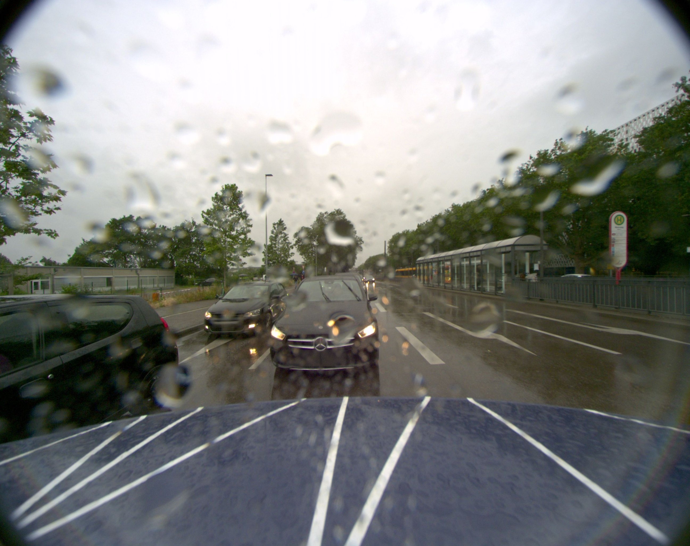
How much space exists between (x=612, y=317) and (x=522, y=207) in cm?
3474

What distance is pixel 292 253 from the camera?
104 ft

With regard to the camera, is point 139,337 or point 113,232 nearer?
point 139,337

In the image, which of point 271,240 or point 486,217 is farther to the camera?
point 486,217

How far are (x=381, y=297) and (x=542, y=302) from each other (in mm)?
8943

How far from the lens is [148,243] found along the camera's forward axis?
191 feet

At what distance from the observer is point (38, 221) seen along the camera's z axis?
25.2 feet

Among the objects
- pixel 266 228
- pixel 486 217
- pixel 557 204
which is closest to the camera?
pixel 266 228

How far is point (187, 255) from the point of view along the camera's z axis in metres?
53.5

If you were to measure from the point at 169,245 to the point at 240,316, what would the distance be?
63.3 meters

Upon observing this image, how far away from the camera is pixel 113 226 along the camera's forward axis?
5436 cm

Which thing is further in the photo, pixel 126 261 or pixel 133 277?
pixel 126 261

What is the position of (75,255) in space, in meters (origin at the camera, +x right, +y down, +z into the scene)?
(-68.23, -5.08, 61.02)

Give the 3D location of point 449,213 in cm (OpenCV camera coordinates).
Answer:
(2790, -1686, 6542)

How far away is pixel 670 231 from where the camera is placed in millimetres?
28277

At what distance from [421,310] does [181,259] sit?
57790 millimetres

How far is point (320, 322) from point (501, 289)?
13.5 meters

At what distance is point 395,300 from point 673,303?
9960 mm

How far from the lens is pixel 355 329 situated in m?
3.67

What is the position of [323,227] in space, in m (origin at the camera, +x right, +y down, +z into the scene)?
(-5.26, -10.94, 55.40)

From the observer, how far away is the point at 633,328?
6.46 meters

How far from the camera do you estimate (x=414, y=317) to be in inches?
350

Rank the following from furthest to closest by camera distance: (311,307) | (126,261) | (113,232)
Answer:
(126,261) → (113,232) → (311,307)
